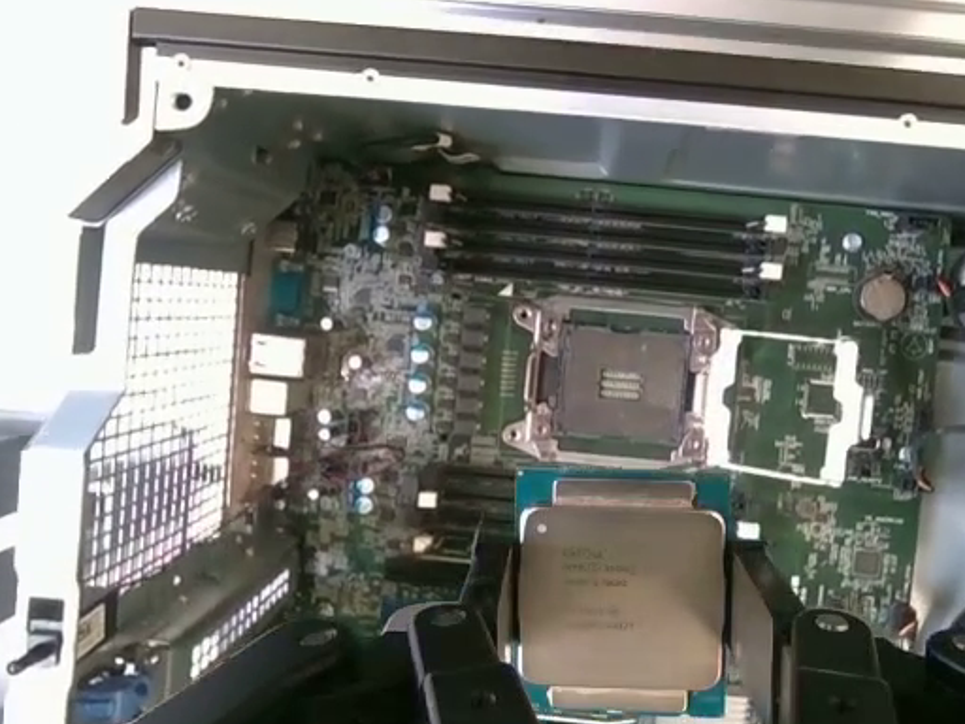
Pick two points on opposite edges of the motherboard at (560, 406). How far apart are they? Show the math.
Real size ≈ 27.8 cm
Endpoints: (313, 387), (916, 434)
Apparent size = √((916 − 313)² + (434 − 387)²) = 605 px
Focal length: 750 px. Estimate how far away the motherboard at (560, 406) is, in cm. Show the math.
Depth = focal length × real size / apparent size = 750 × 27.8 / 605 = 34.5 cm
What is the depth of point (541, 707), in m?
0.159
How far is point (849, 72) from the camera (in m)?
0.187
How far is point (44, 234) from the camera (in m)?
0.369
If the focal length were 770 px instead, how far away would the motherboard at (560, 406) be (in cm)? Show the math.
Depth = focal length × real size / apparent size = 770 × 27.8 / 605 = 35.4 cm
